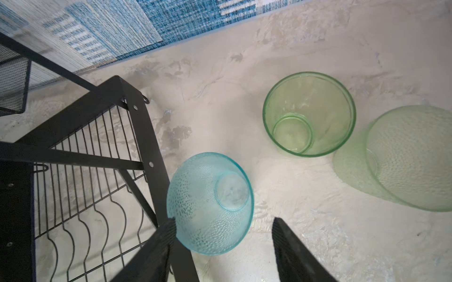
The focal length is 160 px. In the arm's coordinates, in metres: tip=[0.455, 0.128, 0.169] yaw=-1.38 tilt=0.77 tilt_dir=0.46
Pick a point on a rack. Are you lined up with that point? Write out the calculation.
Rack: at (141, 137)
Where the gripper would land if lowered vertically: (247, 204)
Error right in the image ~ -0.145 m
Error up in the image ~ 0.091 m
Image right, in the arm's axes = (cos(yaw), sin(yaw)) = (cos(-1.38), sin(-1.38)) = (0.190, -0.982)
Image up, in the arm's axes = (-sin(yaw), cos(yaw)) = (0.982, 0.190)
Move = error right * image right + error up * image up = -0.145 * (0.190, -0.982) + 0.091 * (0.982, 0.190) = (0.062, 0.160) m
Target = tip + move = (0.455, 0.128) + (0.062, 0.160) = (0.517, 0.288) m
Length of the move = sqrt(0.062**2 + 0.160**2) = 0.172 m
Lined up (within 0.02 m)? 0.172 >= 0.02, so no
